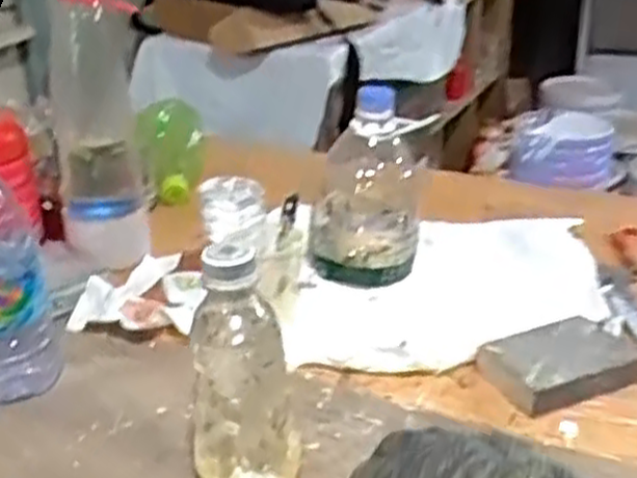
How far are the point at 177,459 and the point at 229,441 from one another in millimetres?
76

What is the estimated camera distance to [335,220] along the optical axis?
72.4cm

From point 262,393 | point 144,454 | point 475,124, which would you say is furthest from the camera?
point 475,124

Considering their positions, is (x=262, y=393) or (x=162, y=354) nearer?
(x=262, y=393)

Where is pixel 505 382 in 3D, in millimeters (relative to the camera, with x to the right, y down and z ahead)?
(135, 104, 600)

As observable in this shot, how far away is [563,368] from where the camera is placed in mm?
610

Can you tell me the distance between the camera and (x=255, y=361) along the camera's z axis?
0.460 m

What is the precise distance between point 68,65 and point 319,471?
419 millimetres

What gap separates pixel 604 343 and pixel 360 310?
21.3 centimetres

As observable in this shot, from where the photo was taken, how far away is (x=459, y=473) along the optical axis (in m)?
0.347

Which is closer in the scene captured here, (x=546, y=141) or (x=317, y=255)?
(x=317, y=255)

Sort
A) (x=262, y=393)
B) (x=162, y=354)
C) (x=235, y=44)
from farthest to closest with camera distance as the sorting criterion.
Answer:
(x=235, y=44) > (x=162, y=354) > (x=262, y=393)

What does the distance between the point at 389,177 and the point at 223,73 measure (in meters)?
0.926

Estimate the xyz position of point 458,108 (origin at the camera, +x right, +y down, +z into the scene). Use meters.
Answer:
(0.491, -0.457, 2.908)

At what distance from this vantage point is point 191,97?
1.653m

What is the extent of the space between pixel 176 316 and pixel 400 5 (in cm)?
154.7

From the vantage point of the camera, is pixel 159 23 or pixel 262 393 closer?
pixel 262 393

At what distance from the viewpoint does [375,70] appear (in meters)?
1.666

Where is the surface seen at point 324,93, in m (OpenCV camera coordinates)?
(0.012, -0.274, 1.549)

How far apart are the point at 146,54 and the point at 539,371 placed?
1209mm

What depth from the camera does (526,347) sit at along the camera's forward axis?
621 millimetres

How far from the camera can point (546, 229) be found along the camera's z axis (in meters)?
0.836

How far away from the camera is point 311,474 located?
53.1cm
